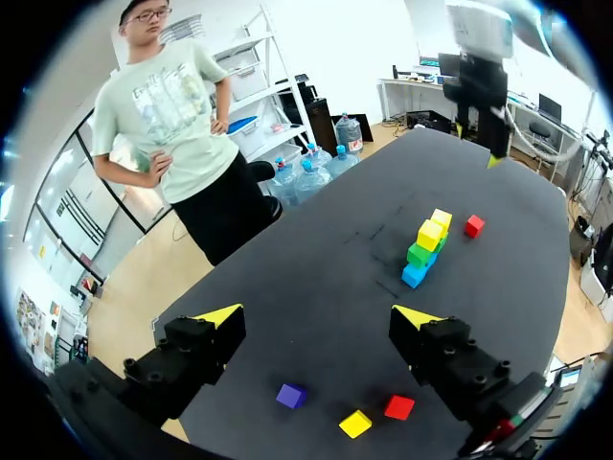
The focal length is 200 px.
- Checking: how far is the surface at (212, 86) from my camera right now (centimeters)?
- 120.6 cm
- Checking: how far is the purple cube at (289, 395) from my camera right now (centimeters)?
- 21.0 cm
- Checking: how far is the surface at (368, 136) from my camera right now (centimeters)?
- 208.2 cm
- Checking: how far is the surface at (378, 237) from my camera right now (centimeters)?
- 38.7 cm
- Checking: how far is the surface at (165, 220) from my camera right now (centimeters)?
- 246.1 cm
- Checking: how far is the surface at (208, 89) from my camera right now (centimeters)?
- 120.4 cm
